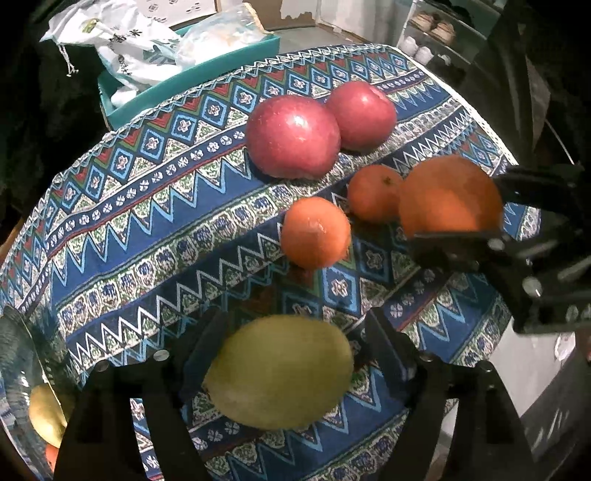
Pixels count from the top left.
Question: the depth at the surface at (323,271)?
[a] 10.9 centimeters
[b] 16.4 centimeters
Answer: b

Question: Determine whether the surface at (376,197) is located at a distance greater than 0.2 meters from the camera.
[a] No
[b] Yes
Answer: a

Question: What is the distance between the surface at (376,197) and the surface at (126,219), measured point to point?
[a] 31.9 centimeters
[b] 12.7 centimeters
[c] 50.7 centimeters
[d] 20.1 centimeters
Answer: d

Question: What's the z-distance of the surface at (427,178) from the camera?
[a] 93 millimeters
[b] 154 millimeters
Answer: a

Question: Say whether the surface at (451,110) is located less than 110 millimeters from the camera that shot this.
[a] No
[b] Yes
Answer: a

